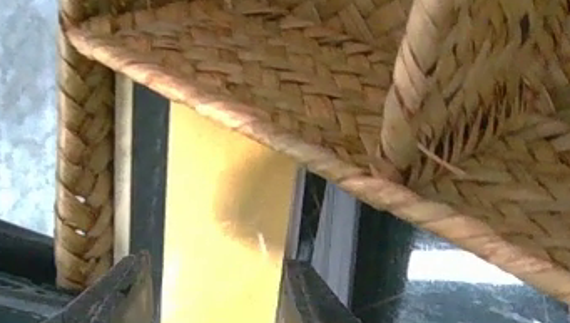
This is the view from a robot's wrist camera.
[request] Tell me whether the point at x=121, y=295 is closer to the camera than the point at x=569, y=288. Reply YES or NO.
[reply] NO
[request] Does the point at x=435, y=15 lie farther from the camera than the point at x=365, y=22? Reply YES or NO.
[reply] NO
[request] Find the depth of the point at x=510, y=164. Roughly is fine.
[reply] ~12 cm
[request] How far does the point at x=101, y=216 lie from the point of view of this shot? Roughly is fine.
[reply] ~18 cm
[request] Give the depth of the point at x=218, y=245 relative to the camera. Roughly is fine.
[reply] ~16 cm
